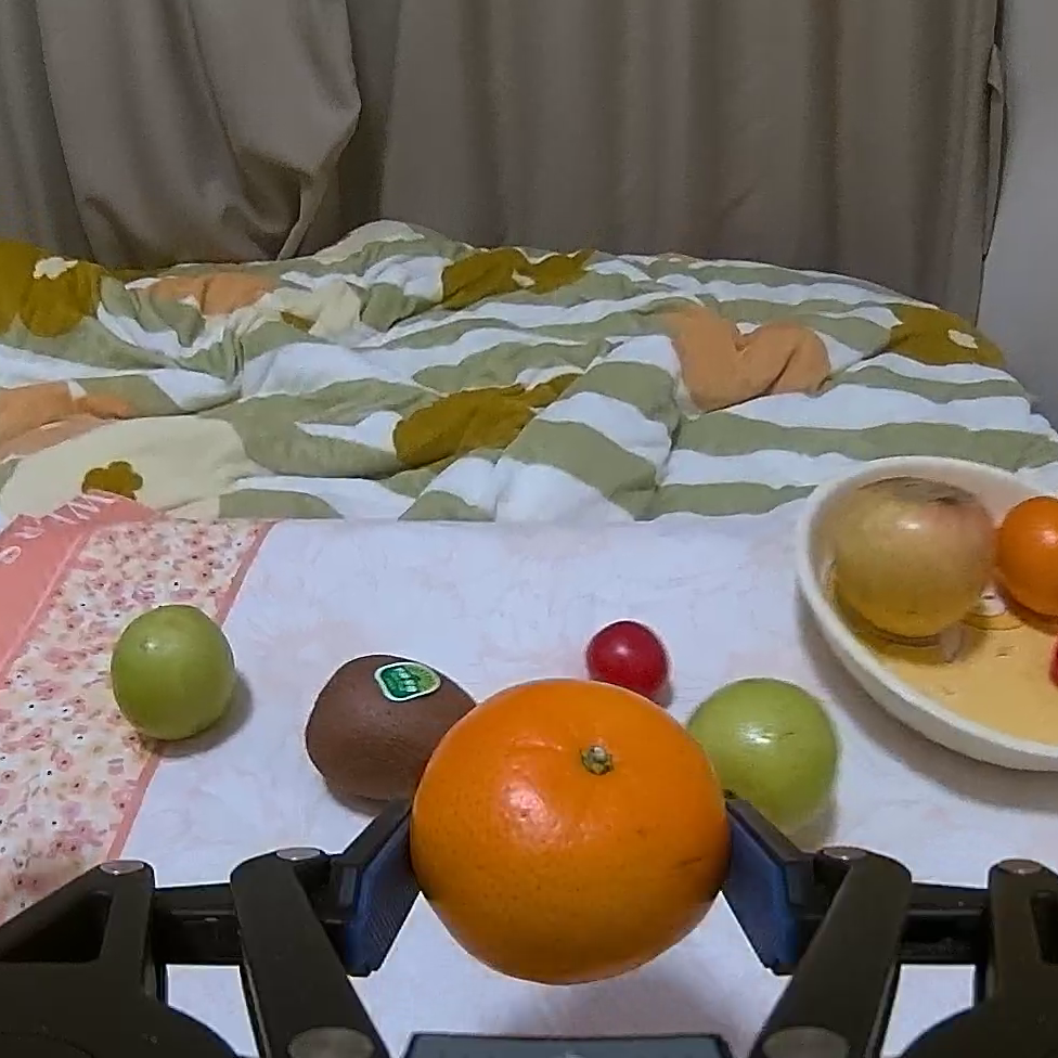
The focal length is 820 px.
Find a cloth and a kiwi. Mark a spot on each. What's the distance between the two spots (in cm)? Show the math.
Cloth: at (444, 585), depth: about 36.3 cm
Kiwi: at (381, 726), depth: about 25.9 cm
Difference in the image plane: about 5.1 cm
Depth difference = 36.3 - 25.9 = 10.4 cm
Distance = sqrt(difference in the image plane^2 + depth difference^2) = sqrt(5.1^2 + 10.4^2) = 11.6 cm
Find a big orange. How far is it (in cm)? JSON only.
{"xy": [568, 829], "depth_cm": 11.4}
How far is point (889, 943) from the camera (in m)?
0.074
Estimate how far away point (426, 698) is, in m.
0.266
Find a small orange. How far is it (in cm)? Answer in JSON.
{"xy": [1049, 556], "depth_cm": 32.0}
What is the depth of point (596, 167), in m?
1.258
